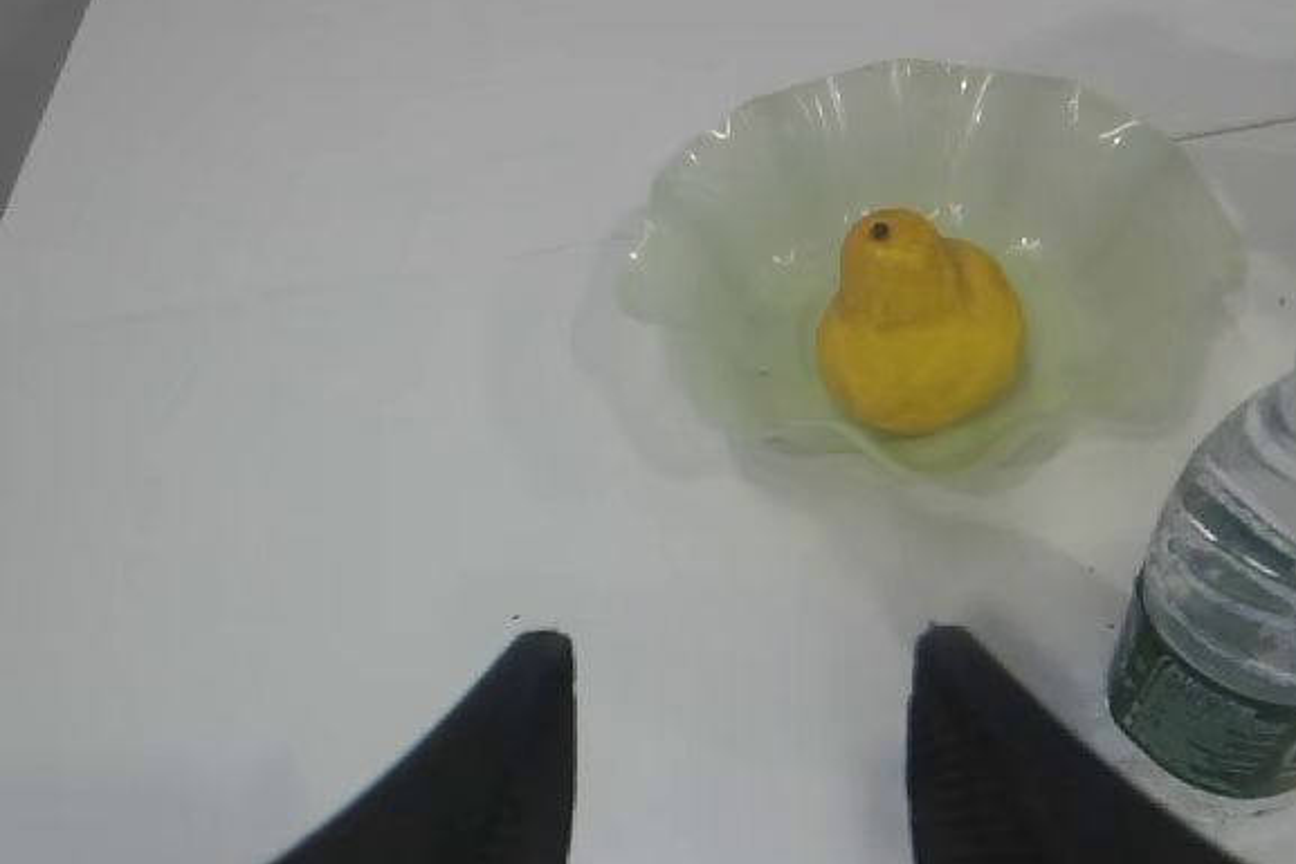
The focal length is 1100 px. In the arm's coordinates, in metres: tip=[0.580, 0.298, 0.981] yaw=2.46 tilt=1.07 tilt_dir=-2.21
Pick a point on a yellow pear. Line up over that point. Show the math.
Yellow pear: at (915, 324)
Spot straight below the gripper: below the picture
Offset right in the picture ~ 0.051 m
Offset up in the picture ~ 0.209 m
Picture right, in the arm's axes = (cos(yaw), sin(yaw)) = (cos(2.46), sin(2.46)) = (-0.777, 0.630)
Picture up, in the arm's axes = (-sin(yaw), cos(yaw)) = (-0.630, -0.777)
Move = offset right * picture right + offset up * picture up = 0.051 * (-0.777, 0.630) + 0.209 * (-0.630, -0.777) = (-0.171, -0.130) m
New position = tip + move = (0.580, 0.298) + (-0.171, -0.130) = (0.409, 0.168) m
Distance to move = sqrt((-0.171)**2 + (-0.130)**2) = 0.215 m
Lined up before moving (within 0.02 m)? 0.215 >= 0.02, so no
